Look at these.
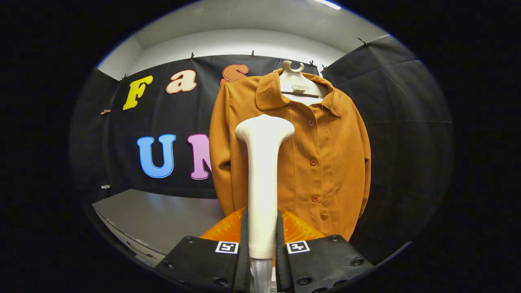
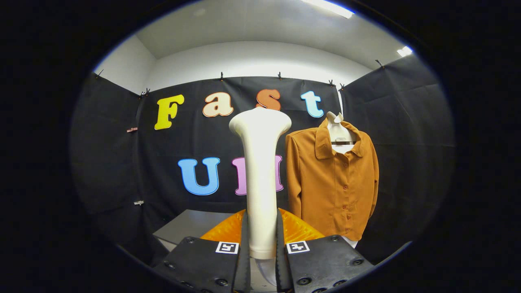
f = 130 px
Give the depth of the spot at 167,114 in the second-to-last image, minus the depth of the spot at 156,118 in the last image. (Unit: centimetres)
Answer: -12.0
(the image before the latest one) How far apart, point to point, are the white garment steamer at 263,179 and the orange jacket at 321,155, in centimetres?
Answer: 20.2
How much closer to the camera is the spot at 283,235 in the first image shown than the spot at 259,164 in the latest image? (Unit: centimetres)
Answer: 5.7
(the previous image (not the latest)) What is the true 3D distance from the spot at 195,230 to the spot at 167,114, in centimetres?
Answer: 81.4
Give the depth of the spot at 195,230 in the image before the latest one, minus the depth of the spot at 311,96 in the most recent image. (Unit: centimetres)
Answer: -84.6
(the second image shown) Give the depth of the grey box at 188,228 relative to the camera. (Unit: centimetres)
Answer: 39.6
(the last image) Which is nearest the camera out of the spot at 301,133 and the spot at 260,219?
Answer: spot at 260,219
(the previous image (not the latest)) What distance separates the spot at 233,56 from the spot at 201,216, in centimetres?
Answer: 118.2
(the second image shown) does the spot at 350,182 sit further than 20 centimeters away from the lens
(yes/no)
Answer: yes
